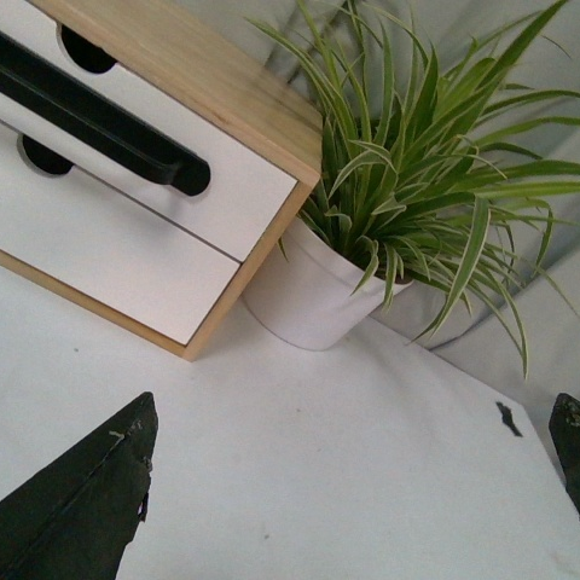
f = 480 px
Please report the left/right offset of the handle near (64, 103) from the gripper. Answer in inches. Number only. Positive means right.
-6

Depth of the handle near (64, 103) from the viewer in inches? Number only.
12

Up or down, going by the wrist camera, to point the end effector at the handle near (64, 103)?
up

